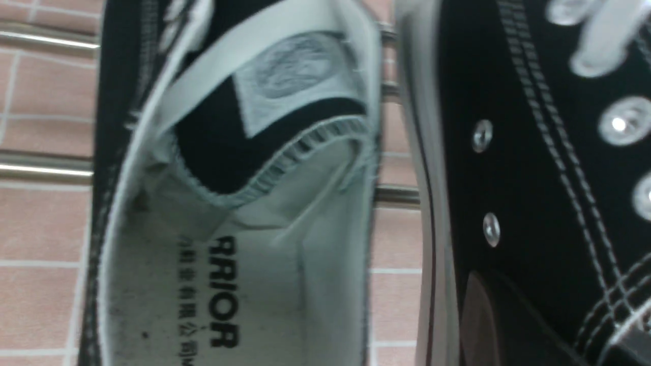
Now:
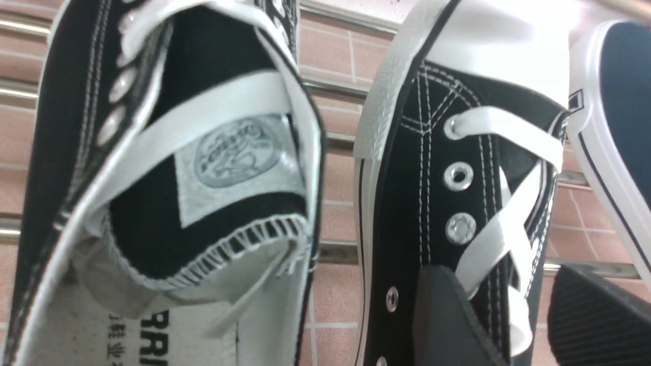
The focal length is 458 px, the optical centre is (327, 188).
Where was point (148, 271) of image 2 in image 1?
[218, 187]
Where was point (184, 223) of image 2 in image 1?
[250, 134]
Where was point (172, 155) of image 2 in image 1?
[231, 75]
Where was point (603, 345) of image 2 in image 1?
on the gripper
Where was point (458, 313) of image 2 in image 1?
on the gripper
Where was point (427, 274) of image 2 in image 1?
on the gripper
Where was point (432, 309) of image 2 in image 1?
on the gripper
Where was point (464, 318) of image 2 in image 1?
on the gripper
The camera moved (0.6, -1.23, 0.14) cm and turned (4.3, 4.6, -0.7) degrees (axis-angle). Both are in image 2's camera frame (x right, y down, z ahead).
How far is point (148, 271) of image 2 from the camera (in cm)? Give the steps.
Match in image 1: (218, 187)
Lens distortion: small
Corrected for the turn = (218, 187) rotated by (-4.3, -4.6, 0.7) degrees = (178, 220)
Disparity in y = 220 − 271 = -51 px
Pixels from centre = 220 − 188 = 32 px
Depth = (focal length × move down − pixels from centre × move ahead) / disparity = (458 × (-1.23) − 32 × 0.14) / (-51) = (-563.34 − 4.48) / (-51) = -567.82 / (-51) = 11.1 cm
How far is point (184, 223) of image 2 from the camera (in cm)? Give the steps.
Match in image 1: (250, 134)
Lens distortion: small
Corrected for the turn = (250, 134) rotated by (-4.3, -4.6, 0.7) degrees = (213, 167)
Disparity in y = 167 − 223 = -56 px
Pixels from centre = 167 − 188 = -21 px
Depth = (focal length × move down − pixels from centre × move ahead) / disparity = (458 × (-1.23) − (-21) × 0.14) / (-56) = (-563.34 − (-2.94)) / (-56) = -560.4 / (-56) = 10.0 cm
